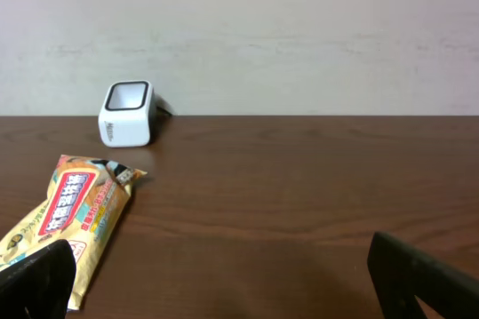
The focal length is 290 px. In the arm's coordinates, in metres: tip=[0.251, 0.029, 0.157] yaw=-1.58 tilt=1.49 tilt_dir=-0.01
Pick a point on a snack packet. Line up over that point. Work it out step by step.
Snack packet: pixel (75, 217)
Where the gripper would land: below the image
Error right in the image ~ -0.156 m
Error up in the image ~ 0.168 m
Image right, in the arm's axes = (cos(yaw), sin(yaw)) = (cos(-1.58), sin(-1.58)) = (-0.009, -1.000)
Image up, in the arm's axes = (-sin(yaw), cos(yaw)) = (1.000, -0.009)
Move = error right * image right + error up * image up = -0.156 * (-0.009, -1.000) + 0.168 * (1.000, -0.009) = (0.169, 0.154) m
Target = tip + move = (0.251, 0.029) + (0.169, 0.154) = (0.420, 0.183) m
Length of the move = sqrt(0.169**2 + 0.154**2) = 0.229 m
Lined up already (within 0.02 m)? 0.229 >= 0.02, so no
